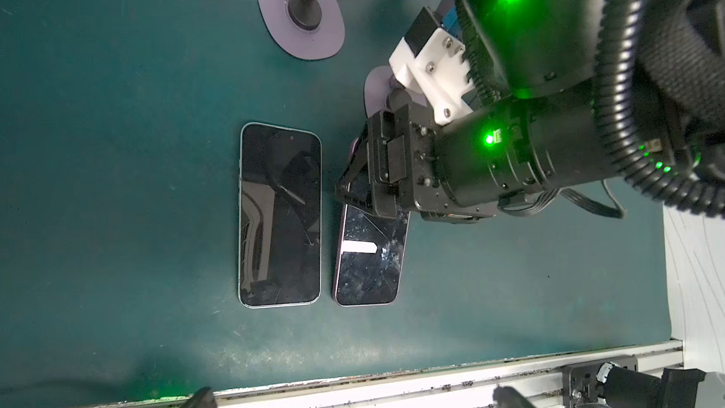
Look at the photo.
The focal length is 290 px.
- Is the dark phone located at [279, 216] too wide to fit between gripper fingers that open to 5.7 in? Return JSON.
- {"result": false}
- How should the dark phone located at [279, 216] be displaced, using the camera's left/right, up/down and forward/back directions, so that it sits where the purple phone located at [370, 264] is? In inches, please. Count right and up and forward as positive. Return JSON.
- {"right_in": 3.2, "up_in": -1.7, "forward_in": 1.5}
